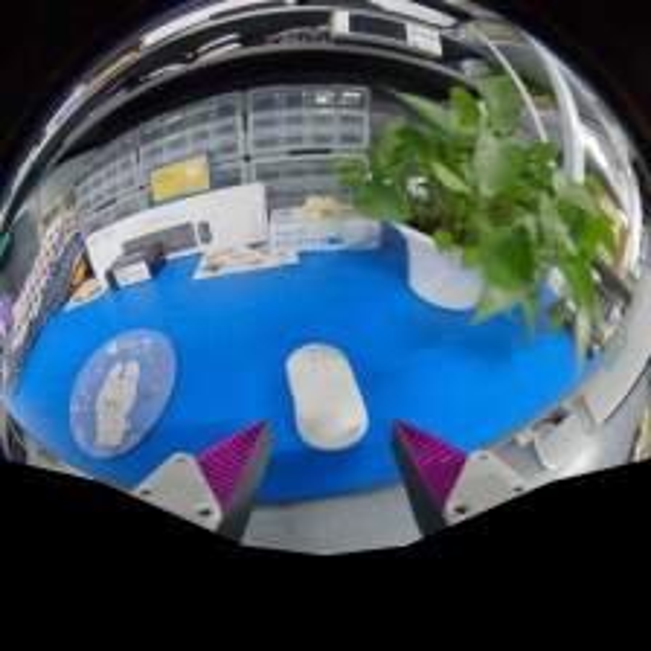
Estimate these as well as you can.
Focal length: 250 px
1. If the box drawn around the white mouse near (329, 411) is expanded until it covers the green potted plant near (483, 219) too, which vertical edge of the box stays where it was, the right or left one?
left
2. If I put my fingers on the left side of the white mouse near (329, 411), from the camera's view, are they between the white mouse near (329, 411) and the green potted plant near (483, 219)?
no
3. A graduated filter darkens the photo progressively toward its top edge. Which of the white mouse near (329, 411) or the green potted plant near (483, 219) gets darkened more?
the green potted plant
